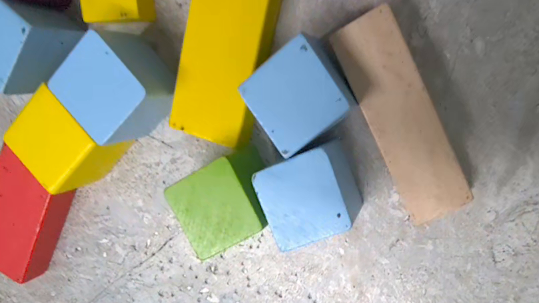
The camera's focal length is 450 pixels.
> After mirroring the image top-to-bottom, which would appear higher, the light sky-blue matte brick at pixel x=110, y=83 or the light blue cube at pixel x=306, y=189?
the light blue cube
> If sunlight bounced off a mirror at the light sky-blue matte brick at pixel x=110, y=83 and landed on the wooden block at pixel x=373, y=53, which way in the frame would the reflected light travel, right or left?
right
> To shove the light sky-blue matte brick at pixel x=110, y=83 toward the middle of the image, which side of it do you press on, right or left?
left
